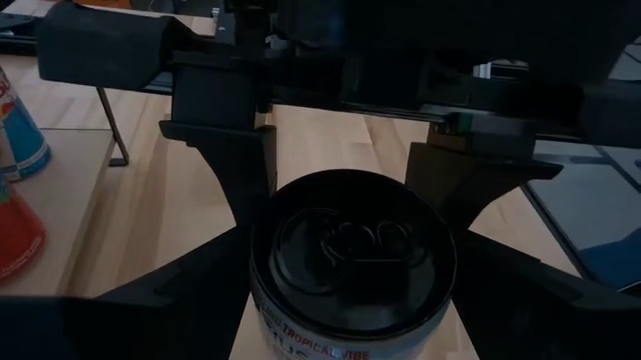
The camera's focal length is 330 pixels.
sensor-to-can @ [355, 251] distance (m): 0.086
